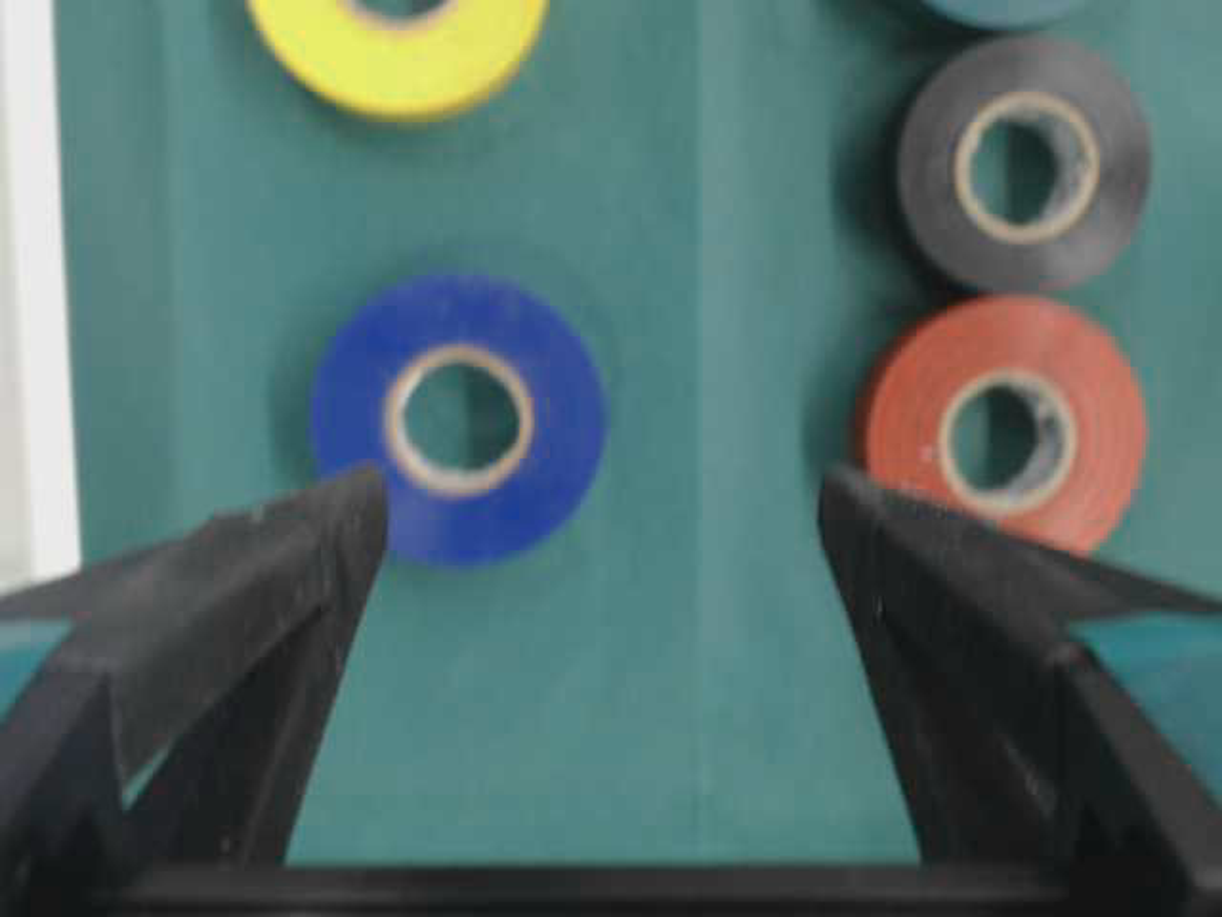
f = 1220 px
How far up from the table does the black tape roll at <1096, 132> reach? 1.8 cm
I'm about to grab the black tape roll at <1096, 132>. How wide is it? 6.6 cm
